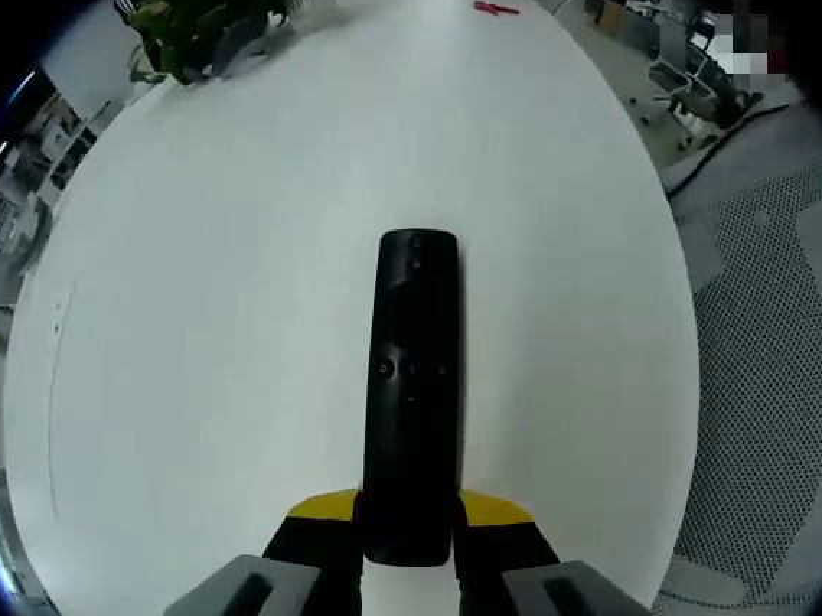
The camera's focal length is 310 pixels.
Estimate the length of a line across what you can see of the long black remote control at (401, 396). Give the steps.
Real size ≈ 3.5 cm
Opposite edges: (367, 393), (458, 401)
Apparent size = √((458 − 367)² + (401 − 393)²) = 91 px
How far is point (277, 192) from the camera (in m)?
0.173
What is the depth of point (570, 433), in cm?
12.9
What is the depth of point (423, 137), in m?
0.179
